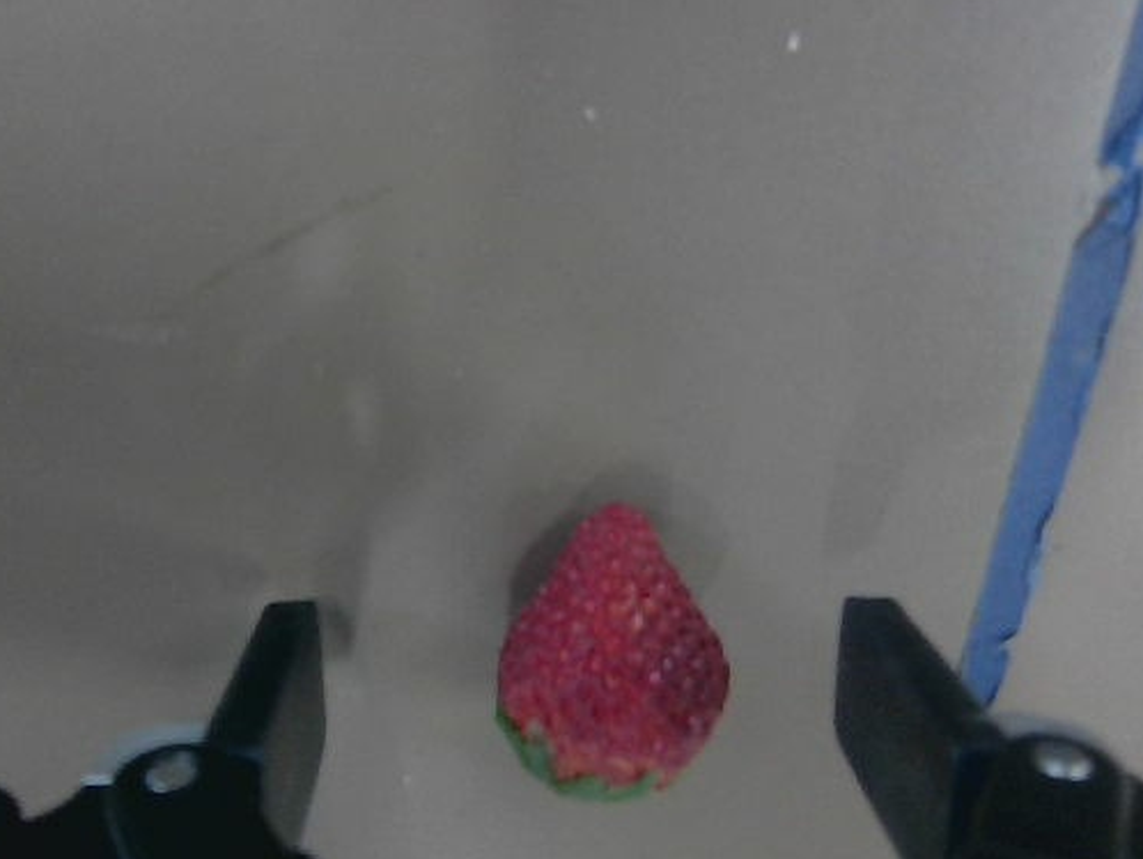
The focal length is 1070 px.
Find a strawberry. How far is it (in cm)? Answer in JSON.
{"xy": [613, 667], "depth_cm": 13.8}
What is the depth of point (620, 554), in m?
0.14
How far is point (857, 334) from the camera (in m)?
0.15
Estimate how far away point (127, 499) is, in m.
0.14
